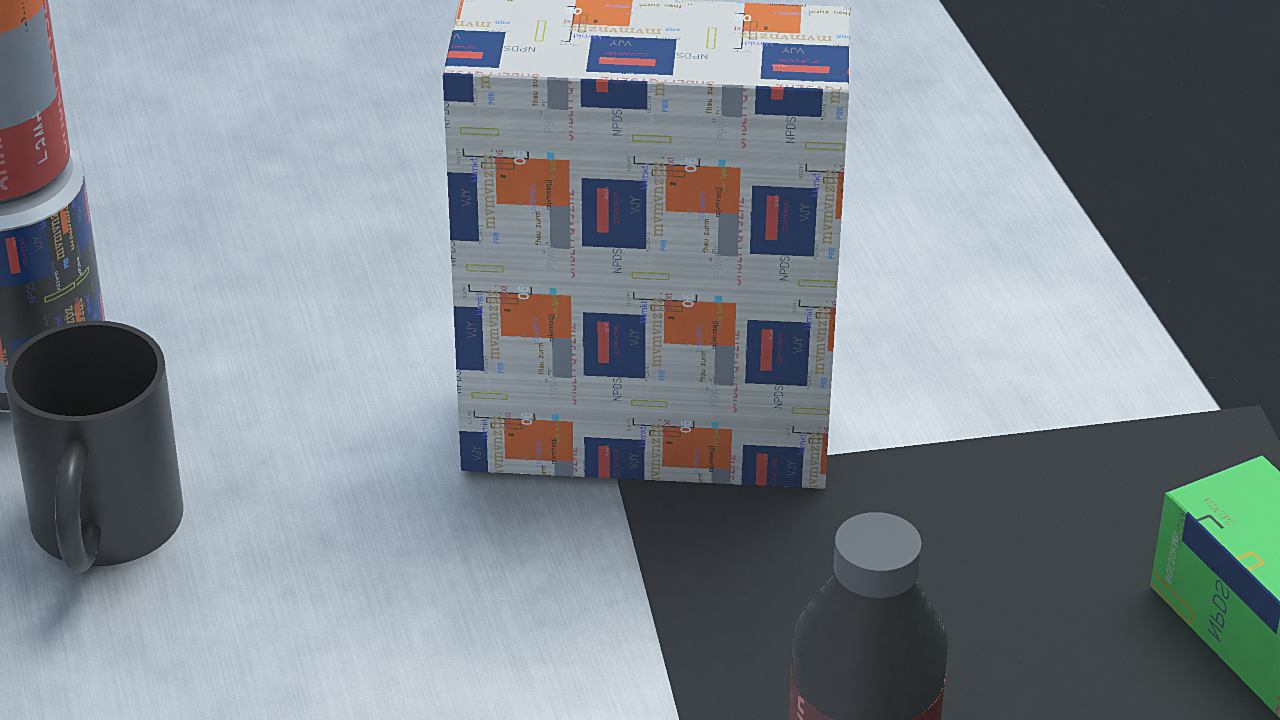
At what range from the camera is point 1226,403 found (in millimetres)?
2646

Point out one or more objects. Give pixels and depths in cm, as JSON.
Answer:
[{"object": "mug", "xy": [96, 460], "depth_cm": 118.4}]

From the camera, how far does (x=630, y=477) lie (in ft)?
4.141

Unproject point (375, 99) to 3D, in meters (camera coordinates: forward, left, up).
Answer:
(1.496, 0.138, 0.136)

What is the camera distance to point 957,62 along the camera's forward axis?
1526mm

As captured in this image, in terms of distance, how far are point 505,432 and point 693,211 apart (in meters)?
0.147

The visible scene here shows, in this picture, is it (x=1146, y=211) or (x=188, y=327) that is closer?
(x=188, y=327)

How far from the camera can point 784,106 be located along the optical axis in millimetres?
1133

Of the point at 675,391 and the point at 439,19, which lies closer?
the point at 675,391

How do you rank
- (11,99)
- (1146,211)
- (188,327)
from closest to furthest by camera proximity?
(11,99) < (188,327) < (1146,211)

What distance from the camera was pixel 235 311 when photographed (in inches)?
53.43

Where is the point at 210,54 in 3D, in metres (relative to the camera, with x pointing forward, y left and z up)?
(1.528, 0.229, 0.163)

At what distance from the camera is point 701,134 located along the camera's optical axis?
114.4 cm

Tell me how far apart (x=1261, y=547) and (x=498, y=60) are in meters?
0.362

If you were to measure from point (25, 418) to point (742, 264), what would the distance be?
0.989 ft

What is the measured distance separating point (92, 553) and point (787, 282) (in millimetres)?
310

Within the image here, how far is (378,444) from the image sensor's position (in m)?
1.283

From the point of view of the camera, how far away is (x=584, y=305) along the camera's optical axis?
1.203 metres
